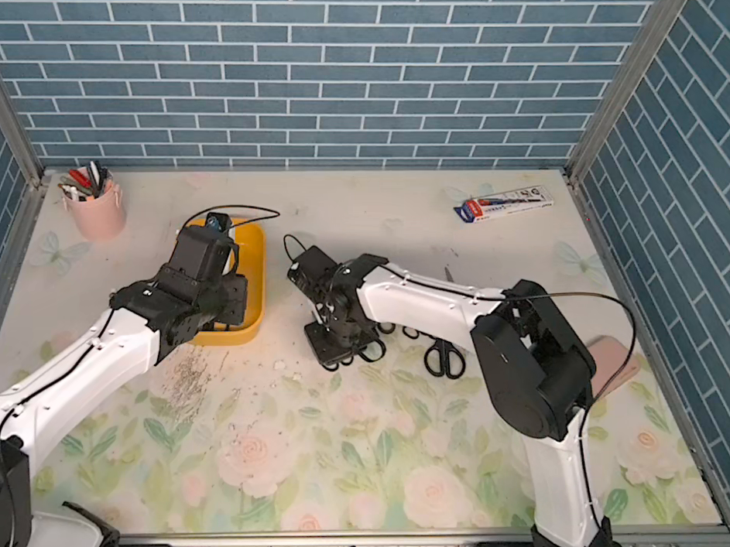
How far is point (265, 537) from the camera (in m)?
0.795
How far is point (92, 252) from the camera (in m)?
1.101
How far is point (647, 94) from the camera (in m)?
1.044
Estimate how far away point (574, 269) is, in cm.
109.0
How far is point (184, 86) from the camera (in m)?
1.108
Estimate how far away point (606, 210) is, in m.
1.178
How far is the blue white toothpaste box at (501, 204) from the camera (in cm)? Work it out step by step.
Edges: (456, 212), (546, 195)
Actual span ≈ 19.4 cm
Apparent span = √((546 − 456)² + (212 − 195)²) = 92 px
Focal length ≈ 570 px
Depth = focal length × actual span / apparent span = 570 × 19.4 / 92 = 120.2 cm
